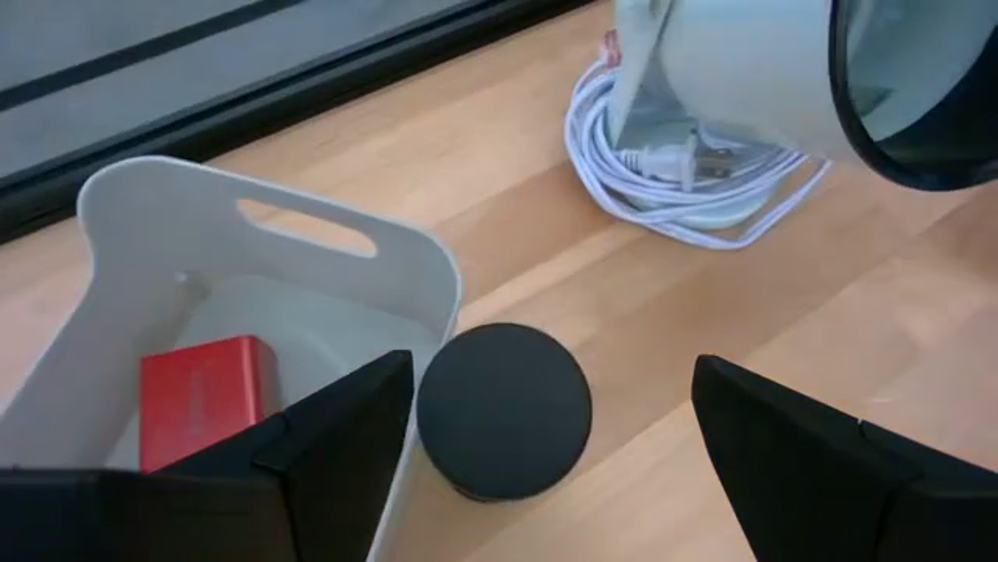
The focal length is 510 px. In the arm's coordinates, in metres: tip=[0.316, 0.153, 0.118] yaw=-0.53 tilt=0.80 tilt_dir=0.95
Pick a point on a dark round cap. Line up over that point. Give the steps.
Dark round cap: pixel (506, 409)
Where the gripper would land: (533, 402)
Offset right in the image ≈ -0.007 m
Offset up in the image ≈ -0.002 m
Image right, in the arm's axes = (cos(yaw), sin(yaw)) = (cos(-0.53), sin(-0.53)) = (0.863, -0.506)
Image up, in the arm's axes = (-sin(yaw), cos(yaw)) = (0.506, 0.863)
Move = offset right × image right + offset up × image up = -0.007 × (0.863, -0.506) + (-0.002) × (0.506, 0.863) = (-0.007, 0.002) m
New position = tip + move = (0.316, 0.153) + (-0.007, 0.002) = (0.309, 0.155) m
Distance to move = √((-0.007)² + 0.002²) = 0.007 m
Lined up already (within 0.02 m)? 0.007 < 0.02, so yes
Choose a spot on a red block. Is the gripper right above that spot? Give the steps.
Red block: pixel (209, 397)
Where the gripper would land: (533, 402)
Offset right in the image ≈ -0.118 m
Offset up in the image ≈ 0.017 m
Image right, in the arm's axes = (cos(yaw), sin(yaw)) = (cos(-0.53), sin(-0.53)) = (0.863, -0.506)
Image up, in the arm's axes = (-sin(yaw), cos(yaw)) = (0.506, 0.863)
Move = offset right × image right + offset up × image up = -0.118 × (0.863, -0.506) + 0.017 × (0.506, 0.863) = (-0.093, 0.074) m
New position = tip + move = (0.316, 0.153) + (-0.093, 0.074) = (0.223, 0.227) m
Distance to move = √((-0.093)² + 0.074²) = 0.119 m
Lined up (within 0.02 m)? 0.119 ≥ 0.02, so no
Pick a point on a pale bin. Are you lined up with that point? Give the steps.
Pale bin: pixel (281, 297)
Where the gripper would land: (533, 402)
Offset right in the image ≈ -0.106 m
Offset up in the image ≈ 0.071 m
Image right, in the arm's axes = (cos(yaw), sin(yaw)) = (cos(-0.53), sin(-0.53)) = (0.863, -0.506)
Image up, in the arm's axes = (-sin(yaw), cos(yaw)) = (0.506, 0.863)
Move = offset right × image right + offset up × image up = -0.106 × (0.863, -0.506) + 0.071 × (0.506, 0.863) = (-0.056, 0.115) m
New position = tip + move = (0.316, 0.153) + (-0.056, 0.115) = (0.260, 0.268) m
Distance to move = √((-0.056)² + 0.115²) = 0.128 m
Lined up (within 0.02 m)? 0.128 ≥ 0.02, so no
